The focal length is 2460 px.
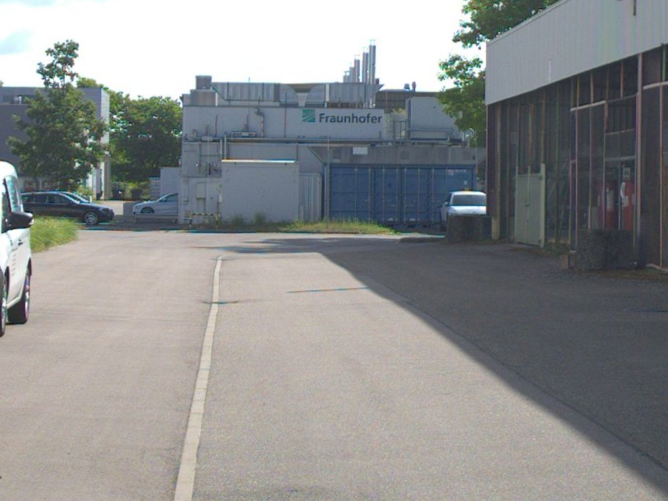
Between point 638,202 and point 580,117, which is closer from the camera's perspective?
point 638,202

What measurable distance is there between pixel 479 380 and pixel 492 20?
6058cm

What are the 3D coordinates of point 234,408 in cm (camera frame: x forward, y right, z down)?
(1781, -72, 114)

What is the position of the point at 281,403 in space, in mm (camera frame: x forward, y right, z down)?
(18007, -384, 1114)

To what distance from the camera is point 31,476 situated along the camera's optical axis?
1330 centimetres

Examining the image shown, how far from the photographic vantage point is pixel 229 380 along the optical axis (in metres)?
20.1

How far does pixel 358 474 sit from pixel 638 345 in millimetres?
10144

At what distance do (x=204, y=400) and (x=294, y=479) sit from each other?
4.95 m

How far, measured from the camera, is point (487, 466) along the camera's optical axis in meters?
13.7

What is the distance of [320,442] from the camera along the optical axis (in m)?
15.2

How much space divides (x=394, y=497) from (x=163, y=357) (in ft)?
32.3

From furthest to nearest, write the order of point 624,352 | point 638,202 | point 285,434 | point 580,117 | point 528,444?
point 580,117, point 638,202, point 624,352, point 285,434, point 528,444

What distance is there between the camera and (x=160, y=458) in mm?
14449

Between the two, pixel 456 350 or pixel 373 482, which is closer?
pixel 373 482

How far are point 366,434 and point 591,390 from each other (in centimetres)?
344

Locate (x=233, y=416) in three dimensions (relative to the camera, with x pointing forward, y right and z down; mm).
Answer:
(17223, -707, 1154)

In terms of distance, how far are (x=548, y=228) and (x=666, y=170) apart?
19.3m

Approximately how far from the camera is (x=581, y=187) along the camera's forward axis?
189 ft

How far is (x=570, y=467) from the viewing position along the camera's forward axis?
13.5m

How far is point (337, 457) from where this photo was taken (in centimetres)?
1437

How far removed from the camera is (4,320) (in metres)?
24.2

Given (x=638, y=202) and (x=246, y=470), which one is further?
(x=638, y=202)

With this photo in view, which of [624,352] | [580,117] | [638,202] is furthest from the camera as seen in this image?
[580,117]
